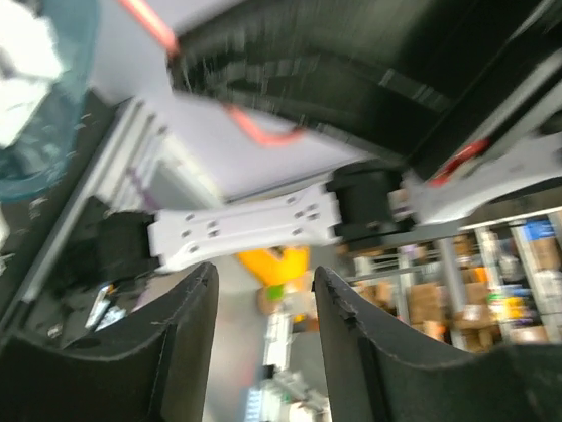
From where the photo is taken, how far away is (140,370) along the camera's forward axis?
0.209 feet

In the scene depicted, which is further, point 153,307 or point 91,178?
point 91,178

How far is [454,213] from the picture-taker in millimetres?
374

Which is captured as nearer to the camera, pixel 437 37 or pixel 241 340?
pixel 437 37

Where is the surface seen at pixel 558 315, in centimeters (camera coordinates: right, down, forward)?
(215.3, 81.2, 304.7)

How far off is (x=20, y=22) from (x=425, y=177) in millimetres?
463

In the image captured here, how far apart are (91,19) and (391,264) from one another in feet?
12.154

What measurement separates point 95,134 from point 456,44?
0.581 meters

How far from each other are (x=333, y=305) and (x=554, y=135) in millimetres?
219

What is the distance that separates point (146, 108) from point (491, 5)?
0.664 meters

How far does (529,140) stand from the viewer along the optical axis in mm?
267

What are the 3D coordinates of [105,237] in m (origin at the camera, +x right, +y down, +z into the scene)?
(-0.190, 0.029, 0.419)

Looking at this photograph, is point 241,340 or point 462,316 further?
point 462,316

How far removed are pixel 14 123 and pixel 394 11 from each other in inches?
18.89

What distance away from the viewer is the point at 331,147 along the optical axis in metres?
0.741

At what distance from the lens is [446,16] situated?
0.110m

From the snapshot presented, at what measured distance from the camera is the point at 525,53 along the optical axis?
0.108 metres

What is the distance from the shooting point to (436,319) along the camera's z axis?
3380 millimetres

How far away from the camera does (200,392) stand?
120 mm

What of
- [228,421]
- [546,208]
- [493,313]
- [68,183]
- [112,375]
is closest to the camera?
[112,375]

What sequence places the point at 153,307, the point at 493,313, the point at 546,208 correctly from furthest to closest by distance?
1. the point at 546,208
2. the point at 493,313
3. the point at 153,307

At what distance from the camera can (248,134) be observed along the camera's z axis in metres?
0.726

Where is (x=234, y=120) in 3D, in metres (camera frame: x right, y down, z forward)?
(-0.083, -0.161, 0.704)
